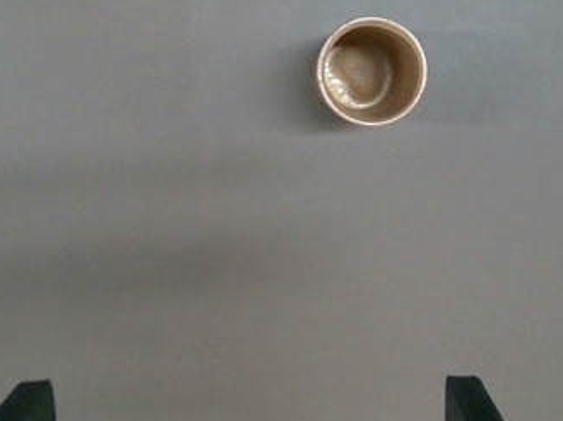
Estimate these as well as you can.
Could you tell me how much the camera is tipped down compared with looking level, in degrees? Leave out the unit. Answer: 79
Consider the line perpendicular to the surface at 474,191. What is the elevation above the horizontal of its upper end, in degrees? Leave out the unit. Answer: 90
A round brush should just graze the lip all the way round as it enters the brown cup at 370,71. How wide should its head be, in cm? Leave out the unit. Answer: 7.3
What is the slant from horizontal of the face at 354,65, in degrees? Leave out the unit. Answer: 8
